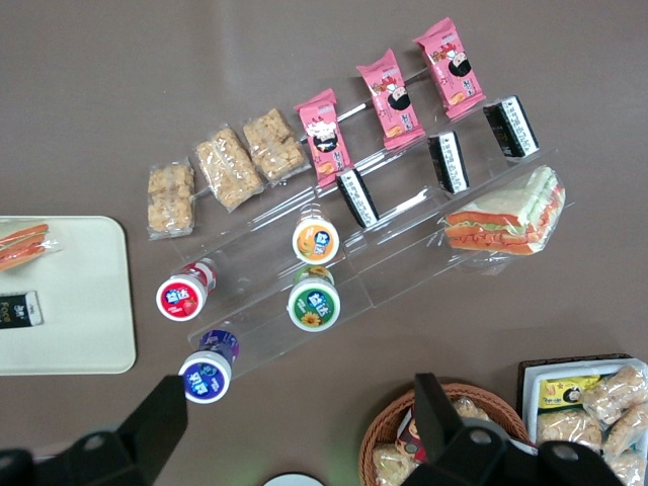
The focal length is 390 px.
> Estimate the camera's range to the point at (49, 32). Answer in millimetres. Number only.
558
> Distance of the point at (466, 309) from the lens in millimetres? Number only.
664
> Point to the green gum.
(313, 304)
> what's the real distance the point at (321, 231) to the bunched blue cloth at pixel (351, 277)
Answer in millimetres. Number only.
can't see any bunched blue cloth
